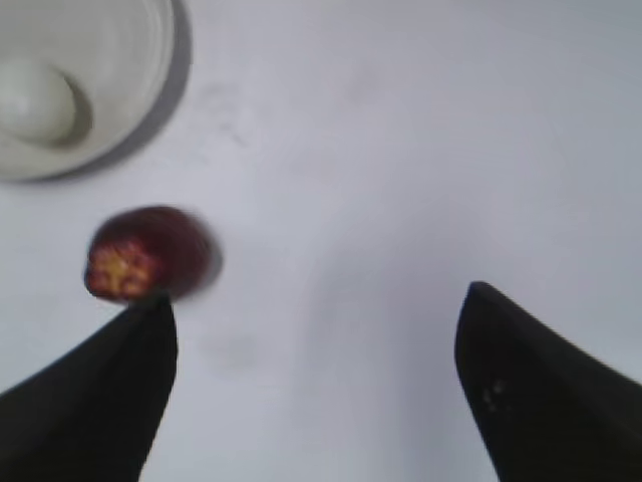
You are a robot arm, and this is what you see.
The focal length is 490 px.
### From fingertips to the apple located at (143, 252), what's the distance? I need it in inches.
The straight-line distance between the gripper tips and the apple located at (143, 252) is 7.8 in.

### Robot, is the plate located at (150, 90) under 30 in from your finger tips? True or false?
true

### How far off is the egg located at (38, 102) from the hand's fingertips? I need it in inches.
The egg located at (38, 102) sits 11.9 in from the gripper's fingertips.

